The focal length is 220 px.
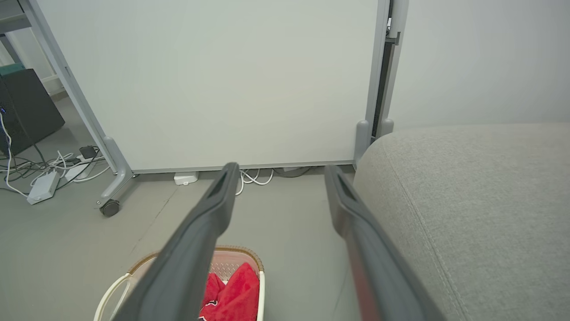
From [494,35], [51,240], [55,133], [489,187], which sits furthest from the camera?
[55,133]

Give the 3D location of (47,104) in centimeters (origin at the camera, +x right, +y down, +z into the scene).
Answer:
(-179.9, -41.8, 156.7)

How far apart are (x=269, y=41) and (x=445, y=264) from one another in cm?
62.1

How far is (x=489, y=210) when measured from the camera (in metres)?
0.242

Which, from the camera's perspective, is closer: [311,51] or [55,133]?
[311,51]

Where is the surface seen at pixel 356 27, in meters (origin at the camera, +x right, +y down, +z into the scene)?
(0.198, -0.353, 0.576)

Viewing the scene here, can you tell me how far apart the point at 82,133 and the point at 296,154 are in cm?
163.1

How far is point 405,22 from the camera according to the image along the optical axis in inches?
21.96

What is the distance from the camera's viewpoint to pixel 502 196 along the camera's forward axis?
25.2 centimetres

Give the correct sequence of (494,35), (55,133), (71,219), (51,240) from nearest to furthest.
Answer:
(494,35)
(51,240)
(71,219)
(55,133)

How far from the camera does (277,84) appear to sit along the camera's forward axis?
2.206ft

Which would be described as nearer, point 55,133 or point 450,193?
point 450,193

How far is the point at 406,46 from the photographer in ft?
1.943

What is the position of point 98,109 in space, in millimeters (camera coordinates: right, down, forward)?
(-656, -175, 751)

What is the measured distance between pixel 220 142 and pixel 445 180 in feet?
2.260

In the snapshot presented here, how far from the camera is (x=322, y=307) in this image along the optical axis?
0.492 metres

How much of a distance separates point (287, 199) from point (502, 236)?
618 millimetres

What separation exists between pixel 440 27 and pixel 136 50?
86.1 centimetres

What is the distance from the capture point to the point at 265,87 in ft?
2.233

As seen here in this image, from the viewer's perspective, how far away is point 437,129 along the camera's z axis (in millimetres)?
422

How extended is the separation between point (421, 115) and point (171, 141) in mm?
882

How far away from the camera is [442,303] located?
20.1 centimetres

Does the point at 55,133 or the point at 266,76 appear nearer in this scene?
the point at 266,76
